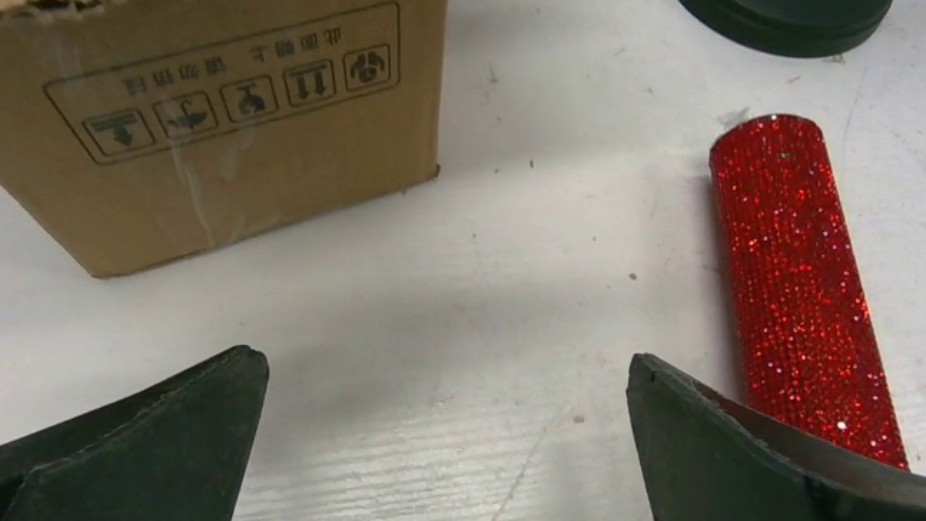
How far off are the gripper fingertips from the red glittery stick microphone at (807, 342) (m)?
0.111
